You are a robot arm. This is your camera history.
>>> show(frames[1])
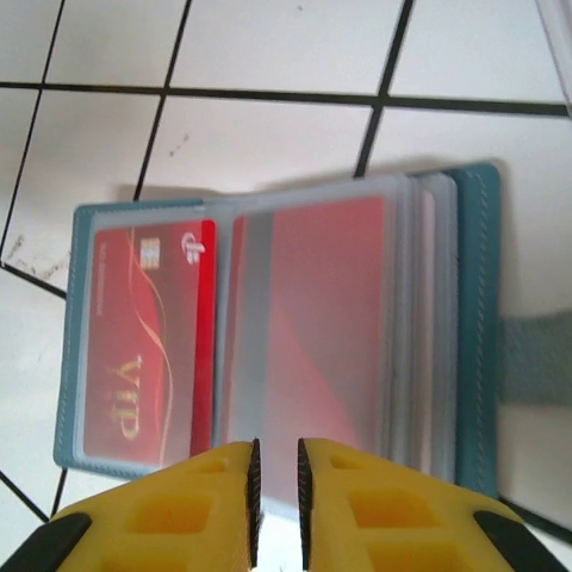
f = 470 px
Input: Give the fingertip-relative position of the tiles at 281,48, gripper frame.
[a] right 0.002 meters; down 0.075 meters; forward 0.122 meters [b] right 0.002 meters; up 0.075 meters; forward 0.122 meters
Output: b
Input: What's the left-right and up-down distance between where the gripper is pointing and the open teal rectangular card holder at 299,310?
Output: right 0.007 meters; up 0.007 meters
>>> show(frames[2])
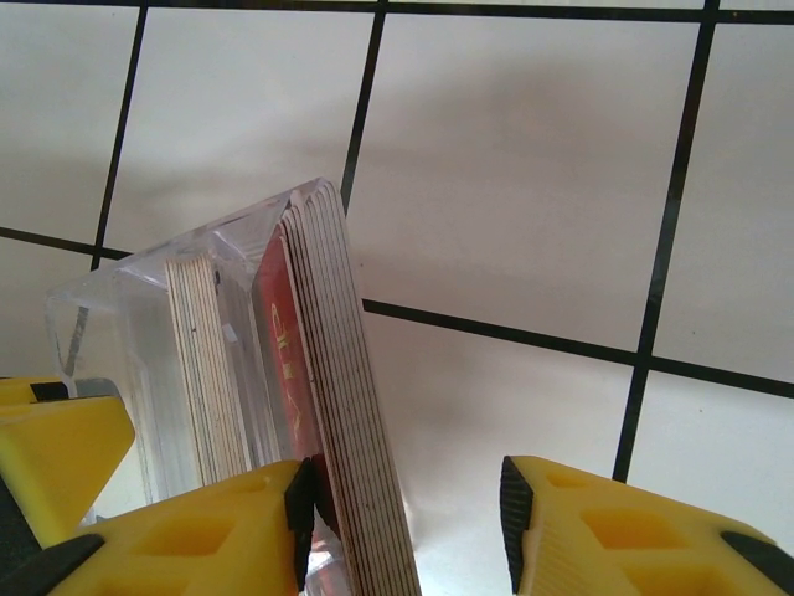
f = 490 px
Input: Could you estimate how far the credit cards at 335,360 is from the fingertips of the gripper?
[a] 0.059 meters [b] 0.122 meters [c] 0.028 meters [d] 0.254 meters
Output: c
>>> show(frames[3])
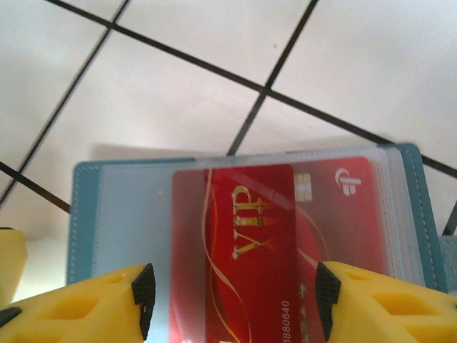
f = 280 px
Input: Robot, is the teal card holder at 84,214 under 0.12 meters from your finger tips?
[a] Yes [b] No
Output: a
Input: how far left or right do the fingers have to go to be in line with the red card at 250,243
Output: right 0.007 meters
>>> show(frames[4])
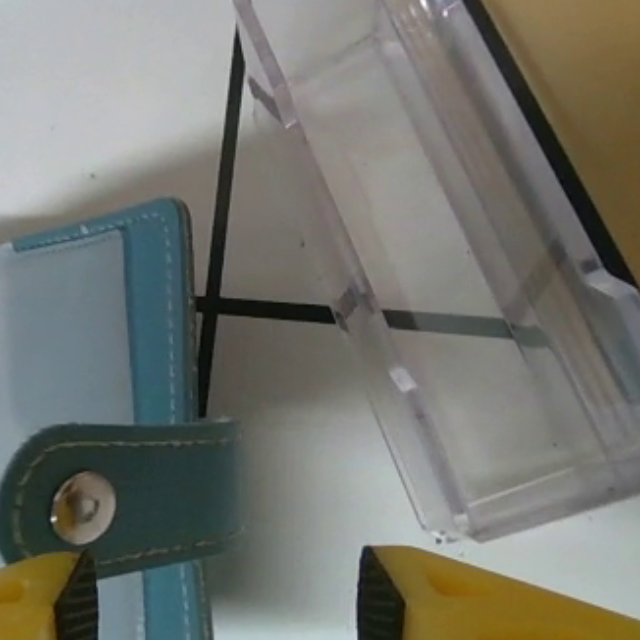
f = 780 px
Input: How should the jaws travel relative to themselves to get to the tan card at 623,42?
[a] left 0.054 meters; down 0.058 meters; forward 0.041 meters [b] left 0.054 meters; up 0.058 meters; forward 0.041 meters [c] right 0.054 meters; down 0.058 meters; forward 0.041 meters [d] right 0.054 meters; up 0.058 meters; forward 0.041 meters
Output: d
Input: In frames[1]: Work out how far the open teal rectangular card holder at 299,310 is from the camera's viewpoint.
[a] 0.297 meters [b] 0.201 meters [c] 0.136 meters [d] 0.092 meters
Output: c
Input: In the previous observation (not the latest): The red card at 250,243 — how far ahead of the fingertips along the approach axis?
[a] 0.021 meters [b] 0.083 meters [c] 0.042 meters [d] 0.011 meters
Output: a
